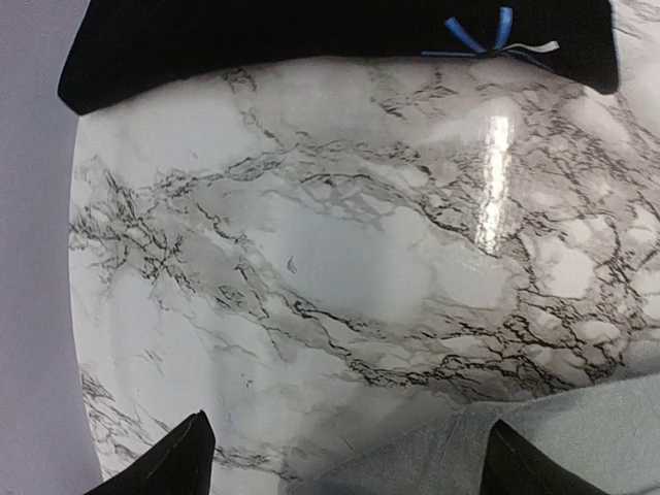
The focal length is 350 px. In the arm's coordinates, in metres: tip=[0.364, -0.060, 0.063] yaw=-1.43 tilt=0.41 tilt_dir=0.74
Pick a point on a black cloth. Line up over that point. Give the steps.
Black cloth: at (134, 45)
Going straight down, the gripper lands at: (370, 362)
Error right in the picture ≈ -0.112 m
Error up in the picture ≈ 0.157 m
Picture right, in the arm's axes = (cos(yaw), sin(yaw)) = (cos(-1.43), sin(-1.43)) = (0.140, -0.990)
Picture up, in the arm's axes = (-sin(yaw), cos(yaw)) = (0.990, 0.140)
Move = error right · picture right + error up · picture up = -0.112 · (0.140, -0.990) + 0.157 · (0.990, 0.140) = (0.140, 0.133) m
Target = tip + move = (0.364, -0.060) + (0.140, 0.133) = (0.504, 0.073) m
Length of the move = √(0.140² + 0.133²) = 0.193 m
Lined up before moving (within 0.02 m)? 0.193 ≥ 0.02, so no
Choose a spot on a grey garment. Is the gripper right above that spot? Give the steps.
Grey garment: at (434, 454)
Going straight down, the gripper lands at: (370, 362)
Error right in the picture ≈ 0.033 m
Error up in the picture ≈ -0.047 m
Picture right, in the arm's axes = (cos(yaw), sin(yaw)) = (cos(-1.43), sin(-1.43)) = (0.140, -0.990)
Picture up, in the arm's axes = (-sin(yaw), cos(yaw)) = (0.990, 0.140)
Move = error right · picture right + error up · picture up = 0.033 · (0.140, -0.990) + (-0.047) · (0.990, 0.140) = (-0.042, -0.039) m
Target = tip + move = (0.364, -0.060) + (-0.042, -0.039) = (0.322, -0.099) m
Length of the move = √((-0.042)² + (-0.039)²) = 0.057 m
Lined up (within 0.02 m)? 0.057 ≥ 0.02, so no
